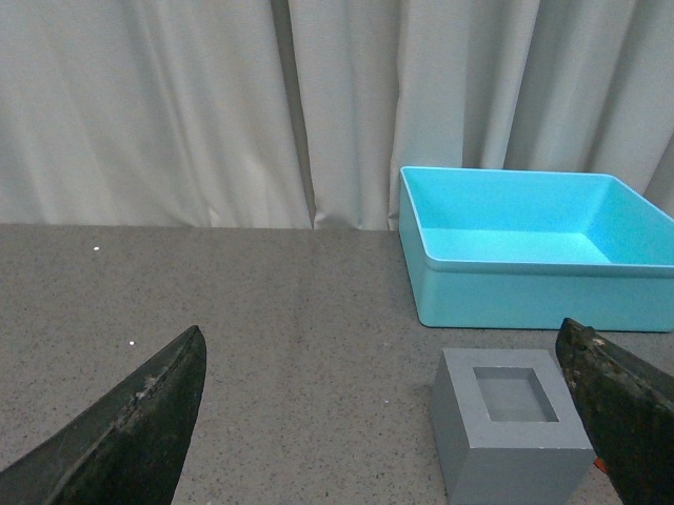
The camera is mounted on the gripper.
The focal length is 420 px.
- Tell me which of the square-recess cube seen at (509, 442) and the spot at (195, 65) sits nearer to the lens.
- the square-recess cube seen at (509, 442)
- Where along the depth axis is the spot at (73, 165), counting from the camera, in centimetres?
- 60.3 cm
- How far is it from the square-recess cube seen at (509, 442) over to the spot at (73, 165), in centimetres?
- 64.6 cm
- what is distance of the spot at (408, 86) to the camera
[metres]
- 0.536 m
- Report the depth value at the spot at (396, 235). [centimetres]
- 65.9 cm
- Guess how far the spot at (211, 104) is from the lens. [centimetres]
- 56.3 cm
